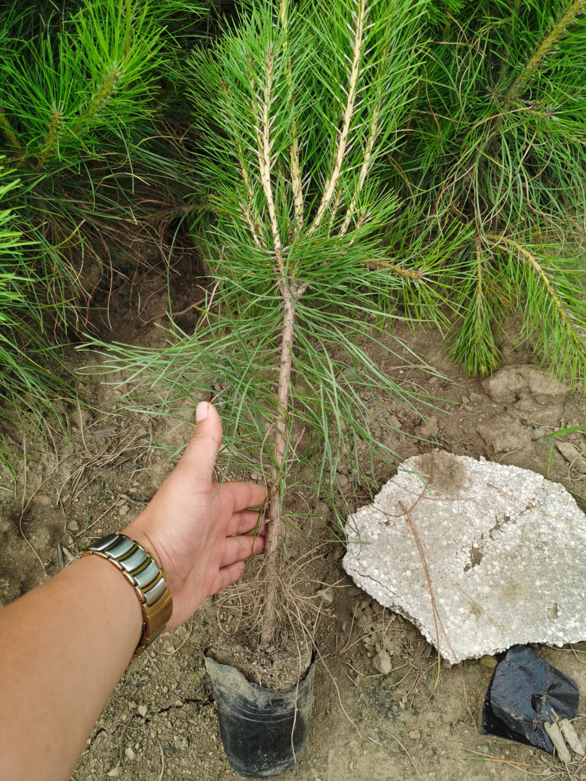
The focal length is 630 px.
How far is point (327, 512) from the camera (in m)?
0.684
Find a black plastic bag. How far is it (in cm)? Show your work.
Pixel: (260, 720)
Edge pixels: (209, 656), (293, 762)
Size in the image = √((293 − 209)² + (762 − 656)²) = 135 px
True size ≈ 12.4 cm
Distance from the camera = focal length × true size / size in the image = 630 × 12.4 / 135 = 57.9 cm
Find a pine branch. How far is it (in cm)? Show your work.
Pixel: (266, 152)
Edge pixels: (269, 44), (280, 278)
Size in the image = √((280 − 269)² + (278 − 44)²) = 234 px
True size ≈ 16.3 cm
Distance from the camera = focal length × true size / size in the image = 630 × 16.3 / 234 = 43.9 cm
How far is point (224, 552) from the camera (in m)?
0.592
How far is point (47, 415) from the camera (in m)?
0.687
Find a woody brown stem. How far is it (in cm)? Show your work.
Pixel: (279, 465)
Edge pixels: (266, 643), (285, 283)
Size in the image = √((285 − 266)² + (643 − 283)²) = 361 px
True size ≈ 29.9 cm
Distance from the camera = focal length × true size / size in the image = 630 × 29.9 / 361 = 52.2 cm
